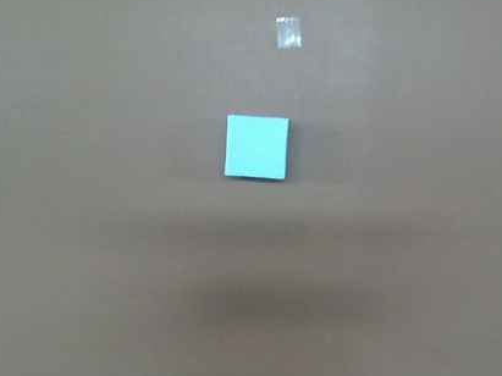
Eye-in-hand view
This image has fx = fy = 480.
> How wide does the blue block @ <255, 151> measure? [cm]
Somewhere near 6.0 cm.
